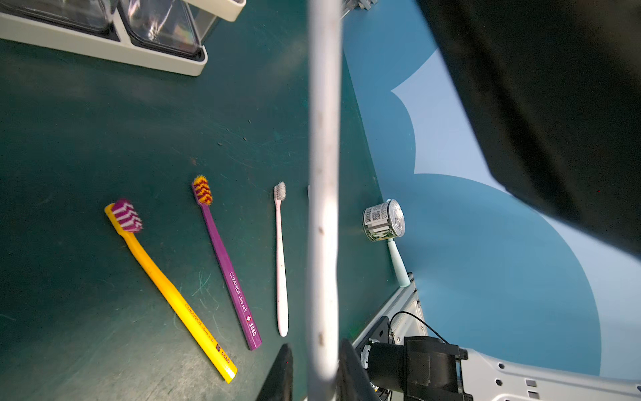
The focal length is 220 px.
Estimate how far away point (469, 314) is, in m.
0.559
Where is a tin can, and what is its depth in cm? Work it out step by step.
Location: (384, 220)
Edge pixels: (363, 224), (403, 216)
Size in pixels = √((403 - 363)² + (224 - 216)²) = 41 px
Physical size ≈ 8.7 cm
Distance = focal length · physical size / size in pixels = 220 · 8.7 / 41 = 46.7 cm
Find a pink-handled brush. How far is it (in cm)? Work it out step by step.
Location: (199, 187)
Edge pixels: (196, 177), (255, 348)
Size in pixels = √((255 - 196)² + (348 - 177)²) = 181 px
Physical size ≈ 17.4 cm
Distance = focal length · physical size / size in pixels = 220 · 17.4 / 181 = 21.1 cm
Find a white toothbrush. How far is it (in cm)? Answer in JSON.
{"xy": [279, 189], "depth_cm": 30.3}
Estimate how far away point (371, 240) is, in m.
0.486
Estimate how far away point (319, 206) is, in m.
0.065
